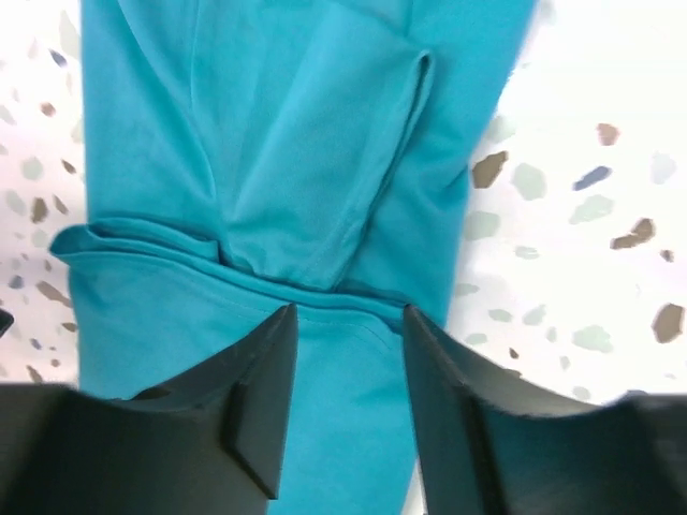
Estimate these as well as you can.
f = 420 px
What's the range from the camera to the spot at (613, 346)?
21.0 centimeters.
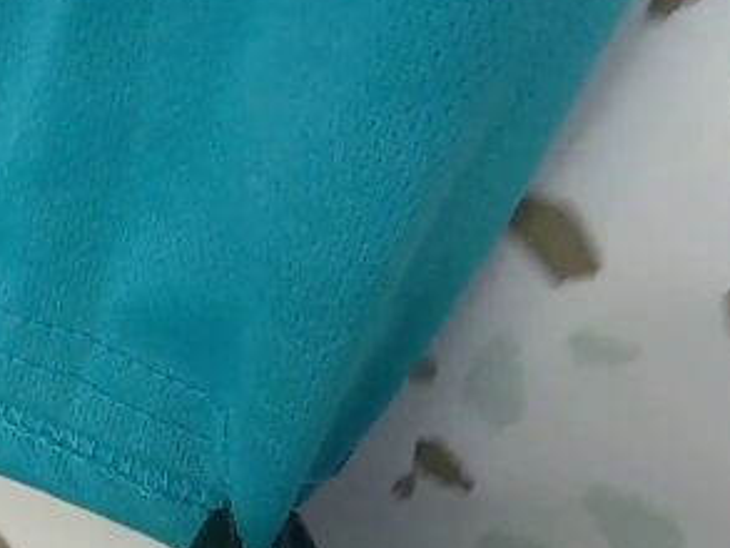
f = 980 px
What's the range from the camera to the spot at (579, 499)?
13.5 centimeters.
